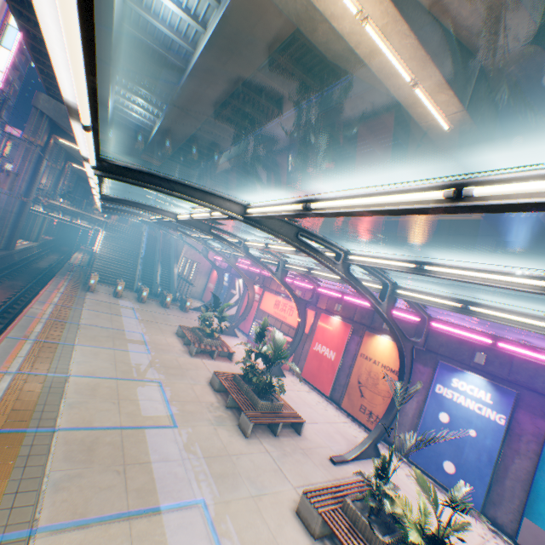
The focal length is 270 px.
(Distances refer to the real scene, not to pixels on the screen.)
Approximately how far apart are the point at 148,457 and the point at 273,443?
437 centimetres

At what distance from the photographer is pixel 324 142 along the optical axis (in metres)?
18.7

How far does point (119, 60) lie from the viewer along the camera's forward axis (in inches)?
643

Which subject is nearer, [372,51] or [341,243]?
[372,51]

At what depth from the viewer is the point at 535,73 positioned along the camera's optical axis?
7992 millimetres

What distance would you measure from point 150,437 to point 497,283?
958 cm

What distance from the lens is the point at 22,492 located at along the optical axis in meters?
5.38

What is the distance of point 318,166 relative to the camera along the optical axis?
72.0 ft

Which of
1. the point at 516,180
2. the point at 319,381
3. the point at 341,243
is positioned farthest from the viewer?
the point at 341,243

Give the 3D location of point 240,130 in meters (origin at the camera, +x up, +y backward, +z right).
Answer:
(10.88, -20.91, -2.45)

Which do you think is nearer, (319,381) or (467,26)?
(467,26)

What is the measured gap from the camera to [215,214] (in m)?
8.19

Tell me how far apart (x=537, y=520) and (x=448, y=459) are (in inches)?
100

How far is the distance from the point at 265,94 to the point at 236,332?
17217mm

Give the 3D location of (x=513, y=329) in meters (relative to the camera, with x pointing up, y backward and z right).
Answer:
(-2.10, -10.10, 8.95)

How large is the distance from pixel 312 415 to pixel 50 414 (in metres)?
10.2

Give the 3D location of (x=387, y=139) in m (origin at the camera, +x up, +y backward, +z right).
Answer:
(7.73, -15.80, 6.69)

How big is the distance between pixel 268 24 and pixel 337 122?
7.37m

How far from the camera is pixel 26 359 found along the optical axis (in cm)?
981

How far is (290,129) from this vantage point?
20.1 metres

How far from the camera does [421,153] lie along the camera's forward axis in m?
14.6

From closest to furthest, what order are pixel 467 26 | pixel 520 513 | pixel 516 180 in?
pixel 516 180, pixel 467 26, pixel 520 513

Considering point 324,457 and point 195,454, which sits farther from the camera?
point 324,457
